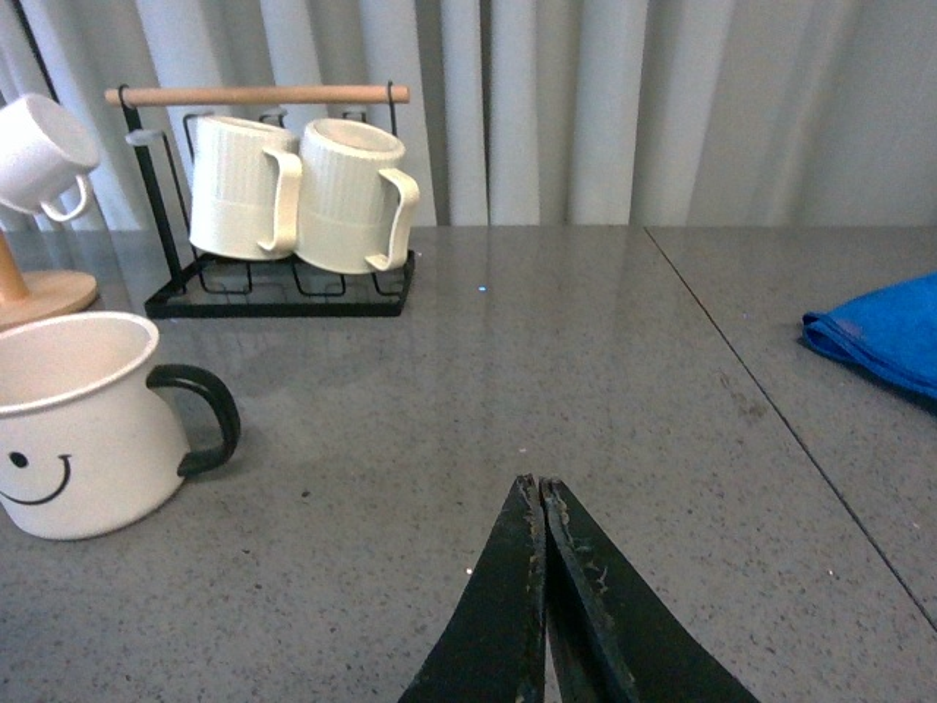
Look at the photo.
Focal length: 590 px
**Question:** How far forward must the end effector still travel before its fingertips come level with the blue cloth at (883, 330) in centimetres?
**Answer:** 30.6 centimeters.

**Question:** Determine whether the cup at (95, 453) is within 10 centimeters of the end-effector fingertips.
**Answer:** No.

**Question:** From the jaws, how far left or right is the blue cloth at (883, 330) in centimetres?
**Answer:** Right: 29.7 centimeters.

